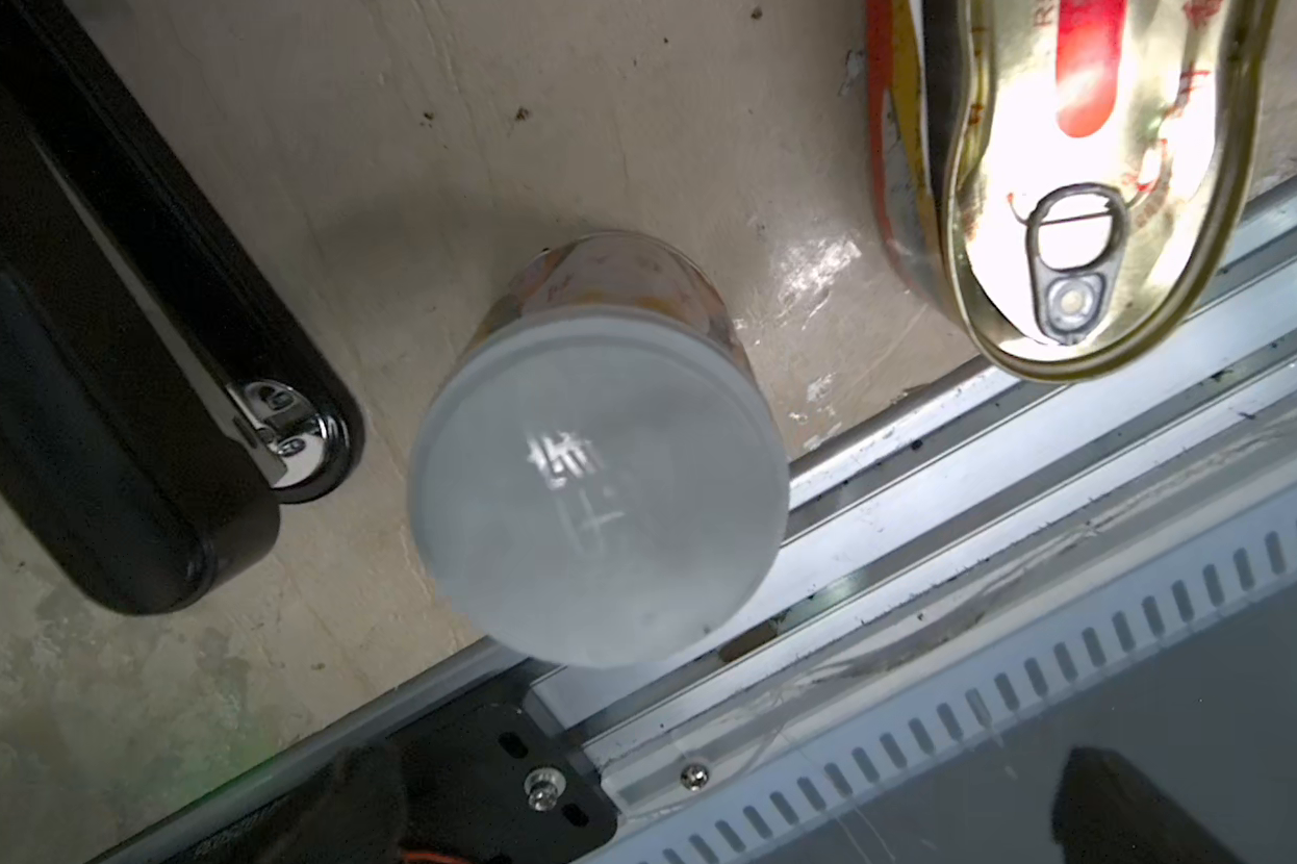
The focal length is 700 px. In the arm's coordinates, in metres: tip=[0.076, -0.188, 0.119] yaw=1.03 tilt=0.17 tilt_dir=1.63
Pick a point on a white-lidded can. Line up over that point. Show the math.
White-lidded can: at (598, 479)
Spot straight below the gripper: (712, 607)
Offset right in the picture ≈ -0.018 m
Offset up in the picture ≈ 0.026 m
Picture right, in the arm's axes = (cos(yaw), sin(yaw)) = (cos(1.03), sin(1.03)) = (0.515, 0.857)
Picture up, in the arm's axes = (-sin(yaw), cos(yaw)) = (-0.857, 0.515)
Move = offset right × picture right + offset up × picture up = -0.018 × (0.515, 0.857) + 0.026 × (-0.857, 0.515) = (-0.032, -0.002) m
New position = tip + move = (0.076, -0.188) + (-0.032, -0.002) = (0.044, -0.190) m
Distance to move = √((-0.032)² + (-0.002)²) = 0.032 m
Lined up before moving (within 0.02 m)? 0.032 ≥ 0.02, so no
